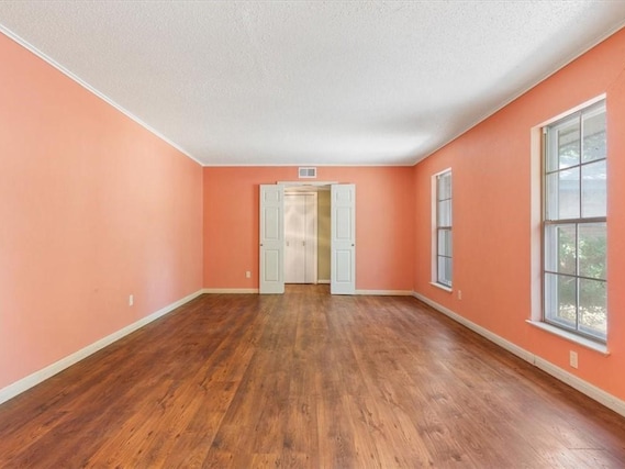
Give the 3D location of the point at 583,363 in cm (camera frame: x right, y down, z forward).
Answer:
(193, 92, 232)

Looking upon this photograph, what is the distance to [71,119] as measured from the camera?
2687mm

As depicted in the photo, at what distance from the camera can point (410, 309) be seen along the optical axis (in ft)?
16.3

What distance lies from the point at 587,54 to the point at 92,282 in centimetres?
442

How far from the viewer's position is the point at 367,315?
4.55 m

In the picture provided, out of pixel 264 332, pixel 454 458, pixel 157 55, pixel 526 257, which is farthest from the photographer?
pixel 264 332

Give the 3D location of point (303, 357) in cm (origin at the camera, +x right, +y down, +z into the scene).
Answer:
(-8, 114, 295)

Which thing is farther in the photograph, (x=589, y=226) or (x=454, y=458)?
(x=589, y=226)

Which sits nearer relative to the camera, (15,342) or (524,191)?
(15,342)

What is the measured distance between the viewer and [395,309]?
16.3ft

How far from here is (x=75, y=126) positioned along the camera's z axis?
107 inches

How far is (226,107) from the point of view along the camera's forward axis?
3.32 metres

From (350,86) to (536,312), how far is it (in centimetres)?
260

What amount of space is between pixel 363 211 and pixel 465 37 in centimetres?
404

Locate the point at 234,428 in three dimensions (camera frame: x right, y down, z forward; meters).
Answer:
(-0.46, 1.13, 1.84)

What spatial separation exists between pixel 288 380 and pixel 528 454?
5.02ft

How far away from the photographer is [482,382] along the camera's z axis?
2.48m

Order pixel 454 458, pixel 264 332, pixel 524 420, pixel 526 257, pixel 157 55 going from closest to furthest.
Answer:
pixel 454 458
pixel 524 420
pixel 157 55
pixel 526 257
pixel 264 332

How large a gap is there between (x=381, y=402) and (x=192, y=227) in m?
4.50

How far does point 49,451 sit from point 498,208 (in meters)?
4.02

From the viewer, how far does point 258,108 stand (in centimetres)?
336

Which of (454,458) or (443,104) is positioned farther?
(443,104)

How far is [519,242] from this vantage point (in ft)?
10.0
